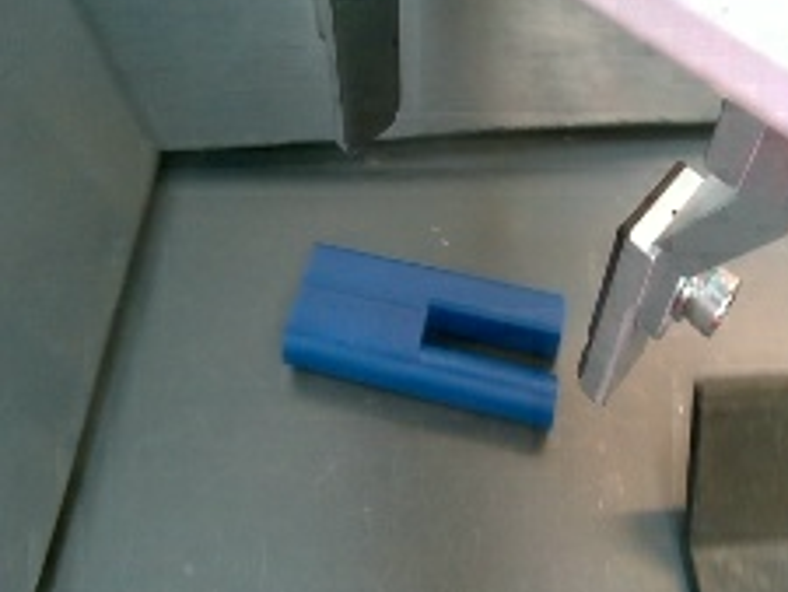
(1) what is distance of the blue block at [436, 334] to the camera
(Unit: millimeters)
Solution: 213 millimeters
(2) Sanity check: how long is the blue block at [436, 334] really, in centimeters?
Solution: 9.7 centimeters
